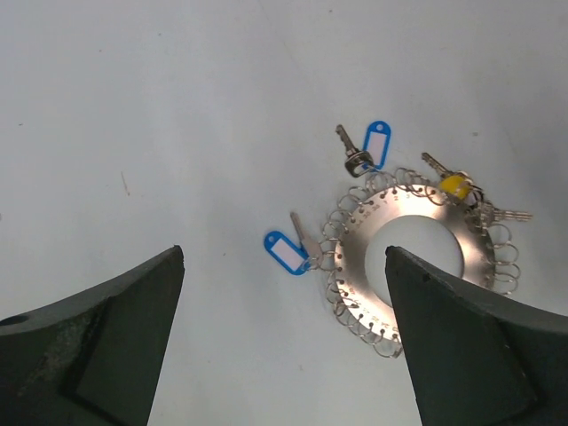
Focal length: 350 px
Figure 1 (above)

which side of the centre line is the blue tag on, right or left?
Right.
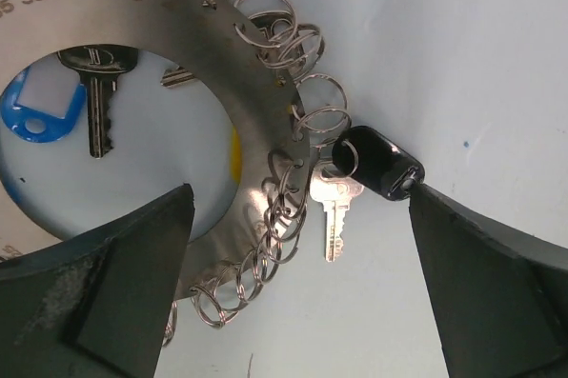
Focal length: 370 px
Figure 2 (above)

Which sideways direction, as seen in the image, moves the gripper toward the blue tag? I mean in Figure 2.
Left.
